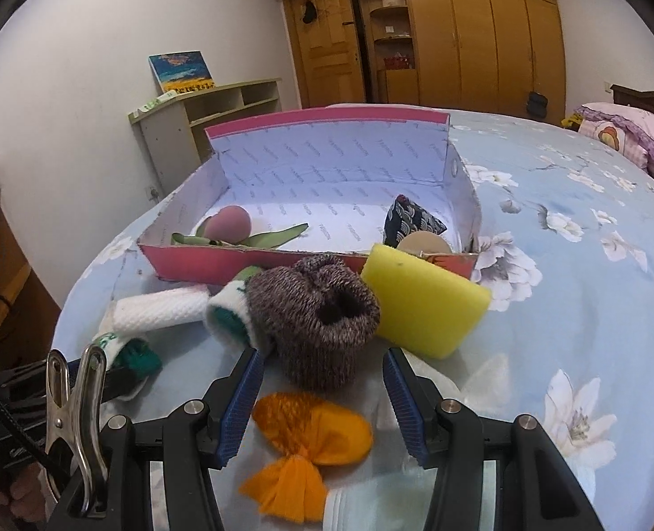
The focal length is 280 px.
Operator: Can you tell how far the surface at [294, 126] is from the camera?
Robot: 0.267 m
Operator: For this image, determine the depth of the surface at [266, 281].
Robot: 0.127 m
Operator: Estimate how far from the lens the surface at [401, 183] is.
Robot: 0.289 m
